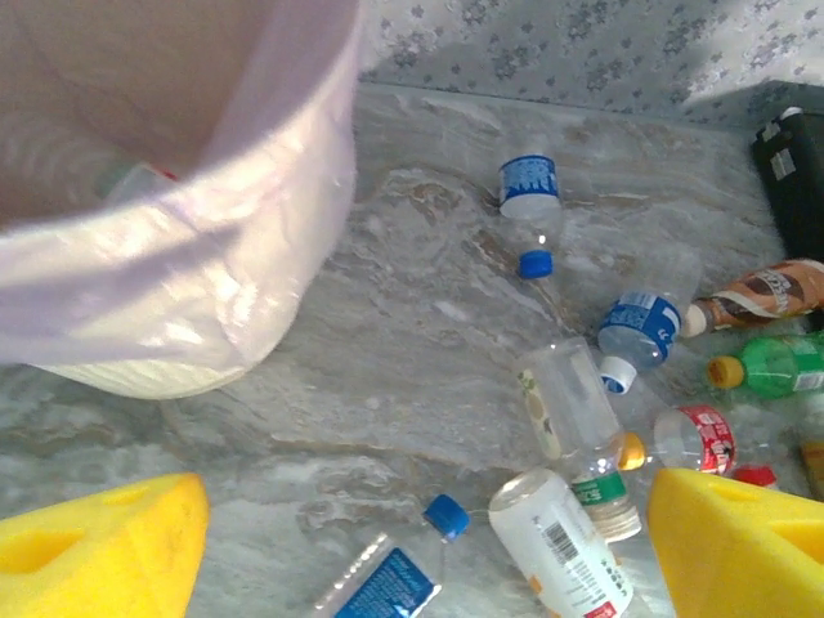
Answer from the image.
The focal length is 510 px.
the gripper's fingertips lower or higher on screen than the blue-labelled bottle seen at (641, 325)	lower
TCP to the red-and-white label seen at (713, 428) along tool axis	274 millimetres
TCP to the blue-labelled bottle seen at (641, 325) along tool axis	328 millimetres
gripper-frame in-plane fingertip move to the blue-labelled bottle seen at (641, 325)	right 192 millimetres, down 131 millimetres
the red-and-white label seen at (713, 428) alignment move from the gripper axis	right 246 millimetres, down 202 millimetres
